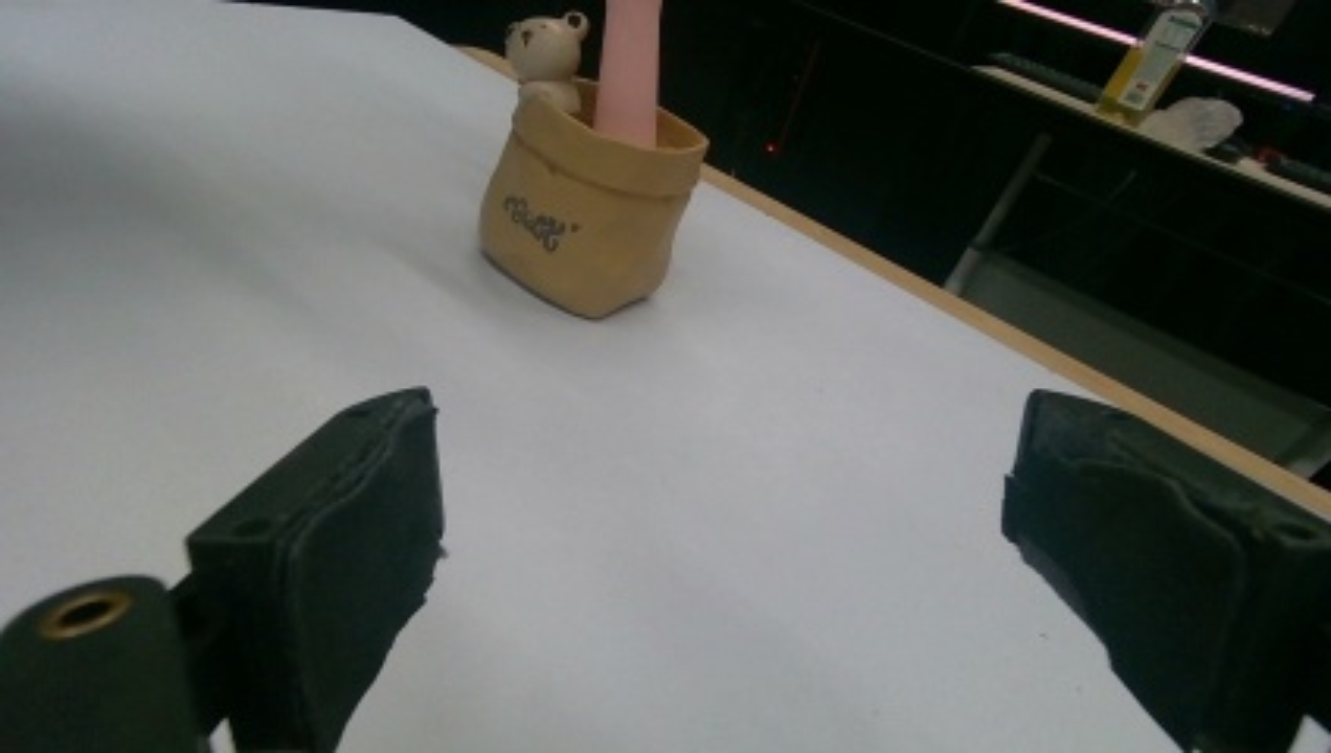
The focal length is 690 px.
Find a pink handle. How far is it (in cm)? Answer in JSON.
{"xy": [629, 70], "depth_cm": 25.6}
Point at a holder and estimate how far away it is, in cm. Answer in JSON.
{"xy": [588, 196], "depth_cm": 25.8}
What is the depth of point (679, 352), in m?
0.290
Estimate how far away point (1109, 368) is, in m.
1.547
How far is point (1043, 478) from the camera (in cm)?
8.5
